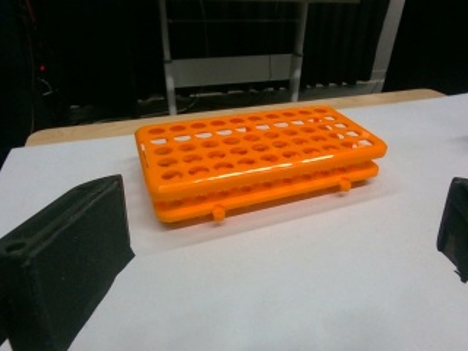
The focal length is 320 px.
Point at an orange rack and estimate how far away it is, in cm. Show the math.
Pixel: (258, 157)
Edges: (144, 179), (387, 147)
Span in the image = sqrt((387 - 144)^2 + (179 - 147)^2) = 245 px
True span: about 24.1 cm
Depth = focal length * true span / span in the image = 320 * 24.1 / 245 = 31.5 cm
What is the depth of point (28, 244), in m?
0.06
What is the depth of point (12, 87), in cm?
116.4
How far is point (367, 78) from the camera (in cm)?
265.4
